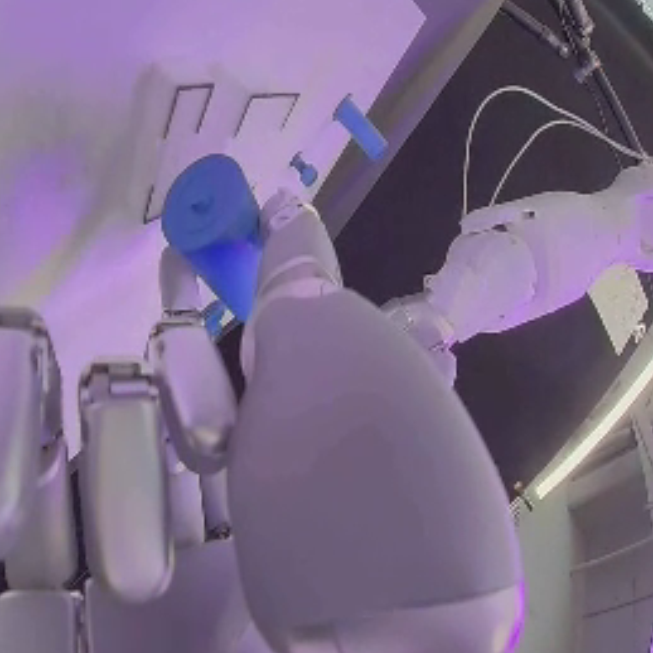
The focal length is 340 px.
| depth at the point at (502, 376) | 107 centimeters. |
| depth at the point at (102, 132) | 9 centimeters. |
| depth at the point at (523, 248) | 34 centimeters. |
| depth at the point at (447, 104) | 66 centimeters. |
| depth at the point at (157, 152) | 11 centimeters. |
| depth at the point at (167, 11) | 8 centimeters. |
